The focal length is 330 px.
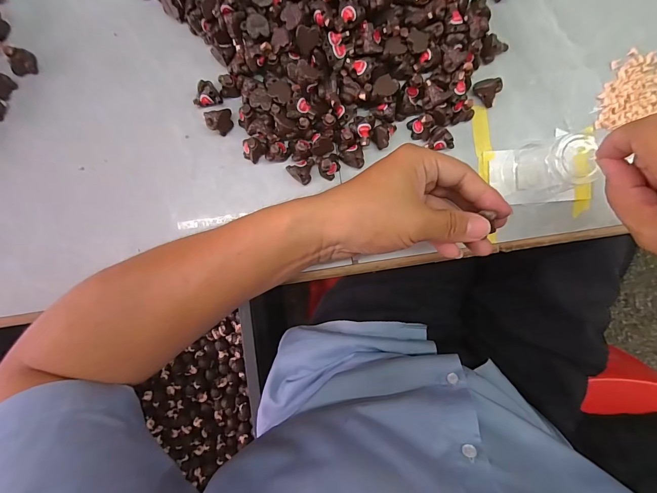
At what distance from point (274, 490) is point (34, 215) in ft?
0.99

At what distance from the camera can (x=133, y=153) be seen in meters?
0.30

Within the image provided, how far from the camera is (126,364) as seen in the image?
0.25 meters

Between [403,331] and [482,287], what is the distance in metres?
0.12

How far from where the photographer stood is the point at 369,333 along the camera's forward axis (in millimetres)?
440

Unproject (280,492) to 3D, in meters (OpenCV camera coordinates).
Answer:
(-0.031, 0.159, 0.214)

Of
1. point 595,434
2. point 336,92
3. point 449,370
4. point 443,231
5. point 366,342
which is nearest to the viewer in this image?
point 443,231

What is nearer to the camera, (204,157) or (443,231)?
(443,231)

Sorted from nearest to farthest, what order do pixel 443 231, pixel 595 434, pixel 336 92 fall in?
pixel 443 231
pixel 336 92
pixel 595 434

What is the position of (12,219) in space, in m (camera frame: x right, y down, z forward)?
(-0.278, -0.023, 0.293)

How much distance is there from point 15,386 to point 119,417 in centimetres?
7.4

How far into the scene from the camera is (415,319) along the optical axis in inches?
17.55

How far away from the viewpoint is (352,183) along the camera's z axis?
23.6cm

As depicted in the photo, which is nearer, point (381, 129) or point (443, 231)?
point (443, 231)

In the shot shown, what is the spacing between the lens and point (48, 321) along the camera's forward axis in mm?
235

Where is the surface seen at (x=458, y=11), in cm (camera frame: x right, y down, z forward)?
(11.2, -20.2, 28.6)

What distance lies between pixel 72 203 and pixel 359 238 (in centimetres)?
25.6

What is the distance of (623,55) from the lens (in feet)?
0.99

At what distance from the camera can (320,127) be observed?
295mm

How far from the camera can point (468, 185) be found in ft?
0.82

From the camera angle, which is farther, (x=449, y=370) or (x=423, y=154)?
(x=449, y=370)

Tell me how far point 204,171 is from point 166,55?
10.6cm

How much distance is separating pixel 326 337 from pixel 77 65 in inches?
14.80
